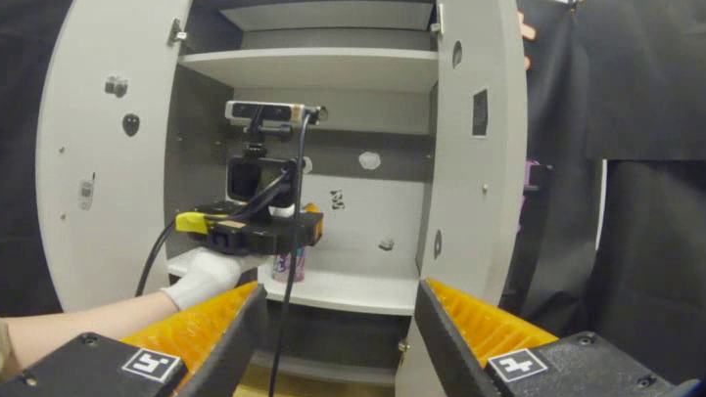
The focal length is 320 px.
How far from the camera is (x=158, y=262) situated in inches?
18.89

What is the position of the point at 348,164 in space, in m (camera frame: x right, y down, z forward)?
(-0.011, -0.090, 0.736)

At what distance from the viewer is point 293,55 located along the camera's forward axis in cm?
45.1

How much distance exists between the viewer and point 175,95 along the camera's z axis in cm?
47.7

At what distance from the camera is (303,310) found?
0.77 metres

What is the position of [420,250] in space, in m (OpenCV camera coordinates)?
(0.147, 0.132, 0.667)

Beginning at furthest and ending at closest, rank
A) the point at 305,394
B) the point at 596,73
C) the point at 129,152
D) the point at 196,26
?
the point at 596,73
the point at 305,394
the point at 196,26
the point at 129,152

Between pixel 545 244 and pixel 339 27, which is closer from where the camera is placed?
pixel 339 27

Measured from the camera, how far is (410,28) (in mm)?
641

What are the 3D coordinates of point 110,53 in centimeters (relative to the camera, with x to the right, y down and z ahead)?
(-33.3, -21.4, 28.7)

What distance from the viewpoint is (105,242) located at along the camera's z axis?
34.5 centimetres

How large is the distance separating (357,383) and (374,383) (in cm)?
3.2

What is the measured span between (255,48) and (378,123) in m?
0.39

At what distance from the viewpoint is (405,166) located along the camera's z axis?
28.31 inches

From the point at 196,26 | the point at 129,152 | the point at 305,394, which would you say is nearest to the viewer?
the point at 129,152

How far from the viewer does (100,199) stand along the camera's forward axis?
0.33 meters

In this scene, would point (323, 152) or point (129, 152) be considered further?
point (323, 152)

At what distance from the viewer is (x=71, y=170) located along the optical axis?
0.895 ft

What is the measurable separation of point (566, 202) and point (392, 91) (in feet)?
2.38

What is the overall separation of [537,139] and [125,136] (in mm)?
1072

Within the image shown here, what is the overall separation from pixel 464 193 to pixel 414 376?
302mm

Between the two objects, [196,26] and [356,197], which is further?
[356,197]

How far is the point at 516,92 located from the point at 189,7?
22.85 inches
